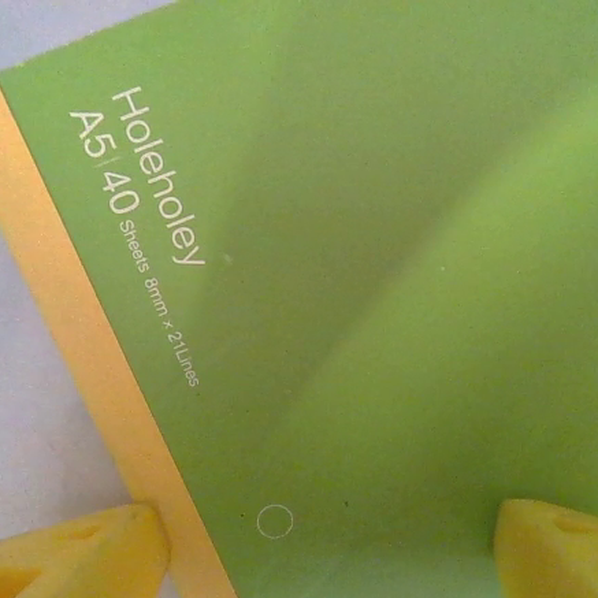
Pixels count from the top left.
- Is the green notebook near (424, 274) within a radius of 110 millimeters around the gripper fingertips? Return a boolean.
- true
